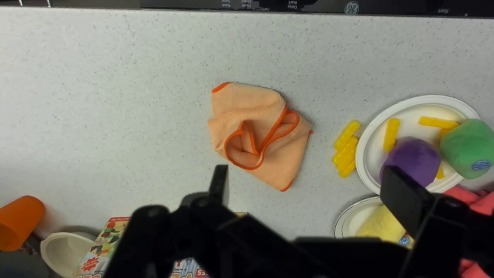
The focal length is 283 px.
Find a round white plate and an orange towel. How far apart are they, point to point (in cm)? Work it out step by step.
Round white plate: at (372, 154), depth ≈ 44.4 cm
Orange towel: at (266, 128), depth ≈ 41.4 cm
Offset across the image ≈ 17.4 cm
Depth offset = 44.4 − 41.4 = 3.0 cm
Straight-line distance = √(offset across the image² + depth offset²) = √(17.4² + 3.0²) = 17.7 cm
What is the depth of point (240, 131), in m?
0.360
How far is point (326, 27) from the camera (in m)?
0.371
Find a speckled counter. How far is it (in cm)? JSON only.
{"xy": [115, 96], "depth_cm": 44.2}
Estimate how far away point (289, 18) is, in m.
0.369
